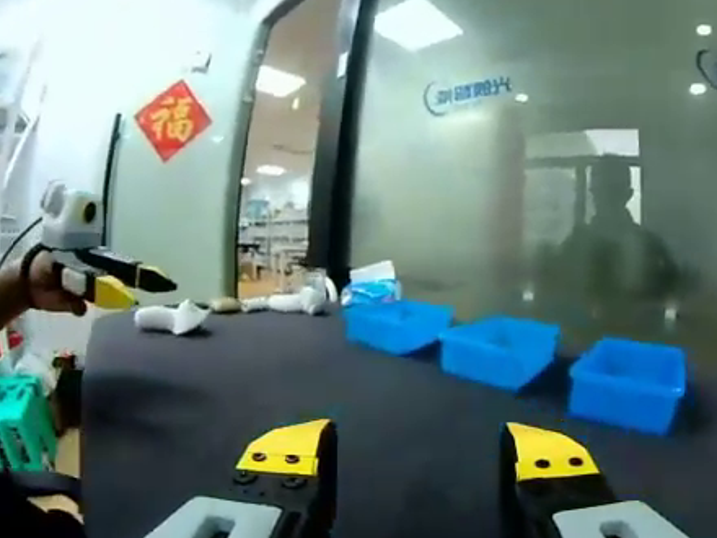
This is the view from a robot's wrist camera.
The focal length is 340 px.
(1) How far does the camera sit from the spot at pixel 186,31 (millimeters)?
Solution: ~1410 mm
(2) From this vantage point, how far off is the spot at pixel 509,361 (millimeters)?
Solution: ~350 mm
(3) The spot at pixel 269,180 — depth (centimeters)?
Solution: ~174.9 cm
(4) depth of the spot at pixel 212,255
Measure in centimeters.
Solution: ~173.0 cm
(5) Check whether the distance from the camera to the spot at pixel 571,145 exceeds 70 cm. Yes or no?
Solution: no
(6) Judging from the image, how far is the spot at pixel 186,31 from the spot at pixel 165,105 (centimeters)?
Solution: ~45.5 cm
